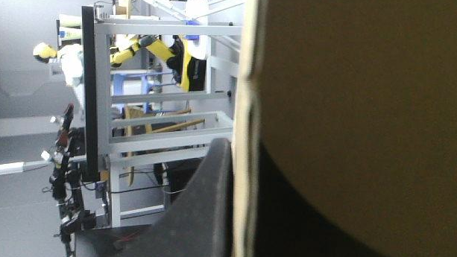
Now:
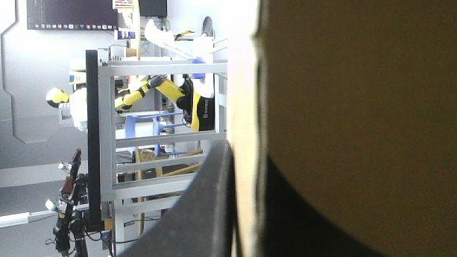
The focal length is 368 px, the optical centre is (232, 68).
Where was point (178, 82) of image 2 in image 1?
[168, 42]
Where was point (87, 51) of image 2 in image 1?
[83, 8]
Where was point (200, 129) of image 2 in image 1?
[190, 89]
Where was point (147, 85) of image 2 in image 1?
[138, 44]
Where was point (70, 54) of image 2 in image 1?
[54, 9]
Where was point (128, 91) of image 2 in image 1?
[117, 50]
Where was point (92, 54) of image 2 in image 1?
[88, 10]
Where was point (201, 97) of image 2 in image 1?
[192, 58]
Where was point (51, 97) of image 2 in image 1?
[38, 52]
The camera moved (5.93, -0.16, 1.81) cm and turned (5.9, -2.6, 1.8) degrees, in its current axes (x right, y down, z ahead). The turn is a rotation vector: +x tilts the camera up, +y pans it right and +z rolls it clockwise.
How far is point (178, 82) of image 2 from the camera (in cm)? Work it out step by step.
Match in image 1: (168, 42)
Lens distortion: small
Corrected for the turn = (168, 42) rotated by (-5.9, 2.6, -1.8) degrees = (185, 82)
Shift in x = 185 - 178 = 7 px, too small to triangulate
Depth ≈ 366.0 cm
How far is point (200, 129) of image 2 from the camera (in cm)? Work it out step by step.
Match in image 1: (190, 89)
Lens distortion: small
Corrected for the turn = (190, 89) rotated by (-5.9, 2.6, -1.8) degrees = (208, 128)
Shift in x = 208 - 200 = 8 px, too small to triangulate
Depth ≈ 342.9 cm
